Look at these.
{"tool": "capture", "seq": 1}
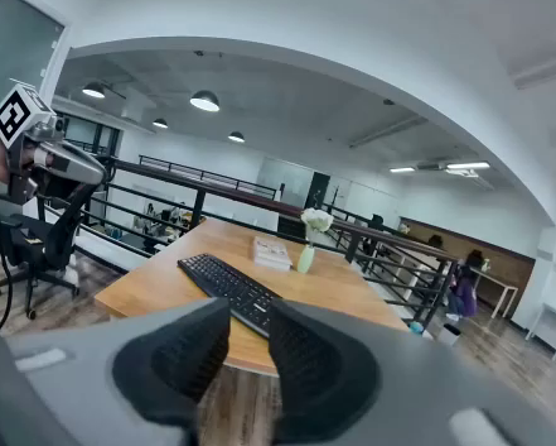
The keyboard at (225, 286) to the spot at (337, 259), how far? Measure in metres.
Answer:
~0.94 m
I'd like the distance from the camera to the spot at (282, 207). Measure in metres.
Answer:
~1.44 m
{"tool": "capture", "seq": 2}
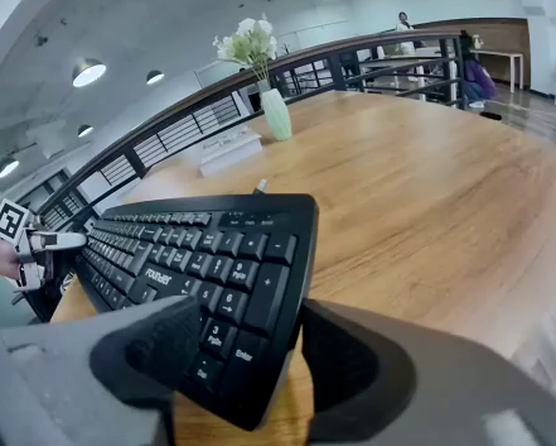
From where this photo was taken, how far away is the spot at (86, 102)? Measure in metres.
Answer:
~3.57 m
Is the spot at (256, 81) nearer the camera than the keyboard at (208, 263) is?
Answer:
no
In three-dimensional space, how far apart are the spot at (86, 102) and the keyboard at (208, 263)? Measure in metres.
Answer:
~7.97 m
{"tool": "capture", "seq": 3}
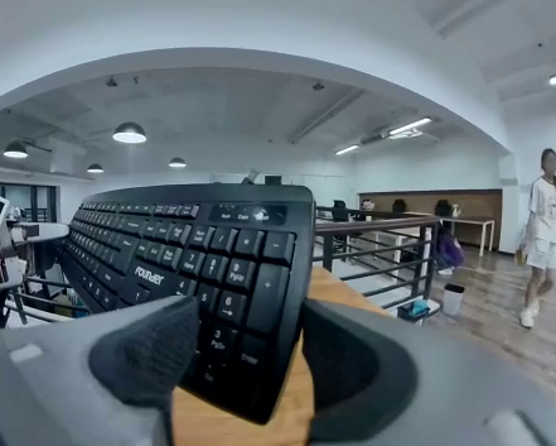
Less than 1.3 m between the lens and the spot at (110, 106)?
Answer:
no
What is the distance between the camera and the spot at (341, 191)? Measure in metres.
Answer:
~7.72 m
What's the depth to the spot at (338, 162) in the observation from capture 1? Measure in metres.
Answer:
~7.23 m
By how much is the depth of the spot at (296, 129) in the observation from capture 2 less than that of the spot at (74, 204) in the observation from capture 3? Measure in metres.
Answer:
4.20 m
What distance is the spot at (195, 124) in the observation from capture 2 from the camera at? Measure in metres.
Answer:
~5.59 m
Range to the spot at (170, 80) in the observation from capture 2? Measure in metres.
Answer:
~4.53 m
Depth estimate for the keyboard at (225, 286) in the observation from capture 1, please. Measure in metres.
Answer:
~0.56 m
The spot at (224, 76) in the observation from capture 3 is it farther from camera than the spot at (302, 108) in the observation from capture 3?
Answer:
no
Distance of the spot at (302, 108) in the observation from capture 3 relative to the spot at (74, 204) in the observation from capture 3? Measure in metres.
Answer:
~8.62 m
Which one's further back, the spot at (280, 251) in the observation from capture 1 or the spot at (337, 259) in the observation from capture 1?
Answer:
the spot at (337, 259) in the observation from capture 1
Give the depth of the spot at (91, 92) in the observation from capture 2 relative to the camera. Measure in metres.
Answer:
~3.44 m
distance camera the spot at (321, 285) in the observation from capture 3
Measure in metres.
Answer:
~0.94 m
